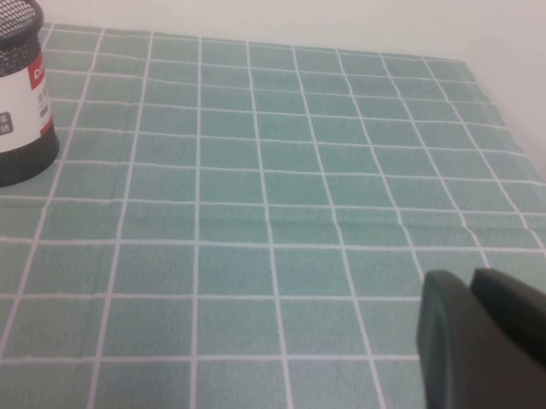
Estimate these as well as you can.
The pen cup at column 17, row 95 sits 360 millimeters from the camera.
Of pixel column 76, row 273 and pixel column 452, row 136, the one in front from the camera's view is pixel column 76, row 273.
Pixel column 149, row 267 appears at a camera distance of 356 millimeters.
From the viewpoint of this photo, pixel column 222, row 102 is 533 millimeters away.
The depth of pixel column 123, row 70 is 551 millimeters.
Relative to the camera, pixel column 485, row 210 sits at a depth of 467 millimeters.
